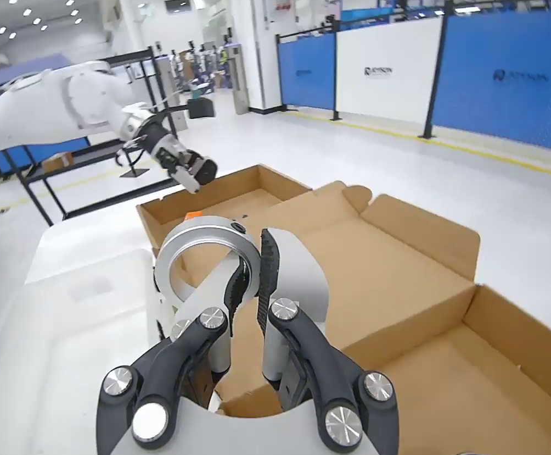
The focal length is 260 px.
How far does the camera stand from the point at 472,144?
97.90 inches

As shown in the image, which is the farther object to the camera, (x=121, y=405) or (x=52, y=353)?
(x=52, y=353)

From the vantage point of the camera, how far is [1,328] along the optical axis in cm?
30.7

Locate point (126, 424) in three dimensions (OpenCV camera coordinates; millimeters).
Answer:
(-36, 47, 57)

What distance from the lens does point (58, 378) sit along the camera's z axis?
0.31m

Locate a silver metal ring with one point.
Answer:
(207,253)

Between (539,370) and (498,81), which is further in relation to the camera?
(498,81)

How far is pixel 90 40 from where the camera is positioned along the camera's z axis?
480.9 cm

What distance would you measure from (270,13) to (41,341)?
16.296 feet

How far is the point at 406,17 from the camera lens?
2.66 metres

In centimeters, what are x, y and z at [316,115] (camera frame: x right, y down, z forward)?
(56.3, -165.2, 414.3)

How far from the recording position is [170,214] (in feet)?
2.02

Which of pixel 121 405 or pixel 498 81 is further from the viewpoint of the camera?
pixel 498 81

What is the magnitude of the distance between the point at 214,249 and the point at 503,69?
275.1cm

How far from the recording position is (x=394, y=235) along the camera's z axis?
39.1cm

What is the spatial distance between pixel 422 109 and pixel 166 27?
480.9cm

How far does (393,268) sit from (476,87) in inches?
107.55

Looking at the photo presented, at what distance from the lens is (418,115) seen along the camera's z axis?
279.9 cm
